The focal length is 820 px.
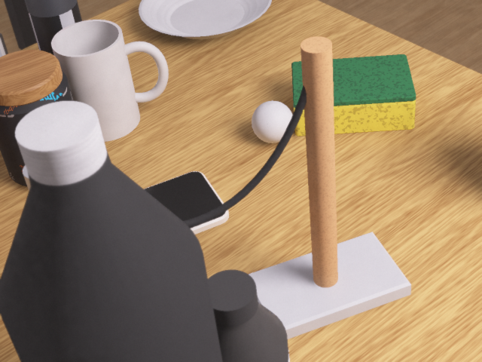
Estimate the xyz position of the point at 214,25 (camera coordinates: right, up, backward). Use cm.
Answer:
(-3.1, 18.1, -95.0)

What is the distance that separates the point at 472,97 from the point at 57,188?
59.3 cm

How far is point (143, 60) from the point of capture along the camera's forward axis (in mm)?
914

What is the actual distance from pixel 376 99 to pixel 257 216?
0.527 ft

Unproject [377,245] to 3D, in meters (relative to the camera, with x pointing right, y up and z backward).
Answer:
(0.108, -0.051, -0.644)

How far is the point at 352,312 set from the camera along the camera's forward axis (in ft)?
1.99

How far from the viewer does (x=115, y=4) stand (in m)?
2.89

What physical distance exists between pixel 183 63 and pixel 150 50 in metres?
0.12

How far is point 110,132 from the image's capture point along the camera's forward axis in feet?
2.62

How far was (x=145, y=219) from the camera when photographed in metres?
0.32

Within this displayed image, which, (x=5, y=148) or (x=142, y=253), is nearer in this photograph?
(x=142, y=253)

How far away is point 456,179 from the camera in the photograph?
716mm

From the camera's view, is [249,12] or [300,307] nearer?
[300,307]

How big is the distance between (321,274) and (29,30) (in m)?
2.23

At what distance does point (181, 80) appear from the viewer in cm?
87.6

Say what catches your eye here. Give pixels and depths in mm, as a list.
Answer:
- sponge (367,94): 757 mm
- mug (105,73): 760 mm

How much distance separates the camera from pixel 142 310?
315mm

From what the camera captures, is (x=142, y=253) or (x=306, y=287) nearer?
(x=142, y=253)
